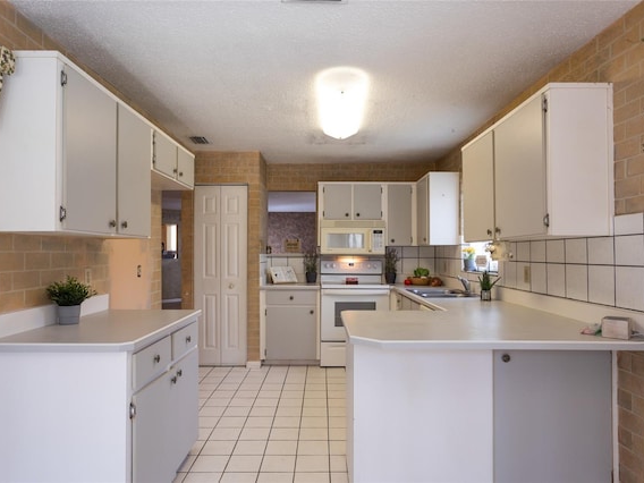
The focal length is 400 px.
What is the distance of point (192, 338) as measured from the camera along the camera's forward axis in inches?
95.1

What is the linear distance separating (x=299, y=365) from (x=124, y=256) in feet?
7.41

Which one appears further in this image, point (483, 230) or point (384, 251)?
point (384, 251)

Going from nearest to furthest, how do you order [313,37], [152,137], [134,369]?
[134,369] < [313,37] < [152,137]

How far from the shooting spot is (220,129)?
11.7 ft

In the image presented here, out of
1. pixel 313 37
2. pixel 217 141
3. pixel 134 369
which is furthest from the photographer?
pixel 217 141

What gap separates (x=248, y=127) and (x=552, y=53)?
2305 mm

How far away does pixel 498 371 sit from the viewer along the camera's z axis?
1820 millimetres

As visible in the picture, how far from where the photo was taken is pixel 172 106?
2991mm

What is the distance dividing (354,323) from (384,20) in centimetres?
149

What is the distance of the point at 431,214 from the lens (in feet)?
13.3

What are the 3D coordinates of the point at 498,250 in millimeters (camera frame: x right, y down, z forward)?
(1366, 66, 3094)

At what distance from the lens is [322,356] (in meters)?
4.33

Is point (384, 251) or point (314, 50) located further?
point (384, 251)

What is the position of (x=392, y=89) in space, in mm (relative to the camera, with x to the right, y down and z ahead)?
(473, -1019, 2669)

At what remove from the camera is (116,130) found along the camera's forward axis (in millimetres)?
2107

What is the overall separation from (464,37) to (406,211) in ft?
8.72

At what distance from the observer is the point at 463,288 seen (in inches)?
154

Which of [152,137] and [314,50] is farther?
[152,137]

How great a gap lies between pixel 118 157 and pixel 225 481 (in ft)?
6.12

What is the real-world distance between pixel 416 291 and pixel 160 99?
2662 mm

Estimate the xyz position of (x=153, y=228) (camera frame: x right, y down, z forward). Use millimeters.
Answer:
(-1426, -111, 3391)

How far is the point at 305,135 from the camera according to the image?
3.72 meters
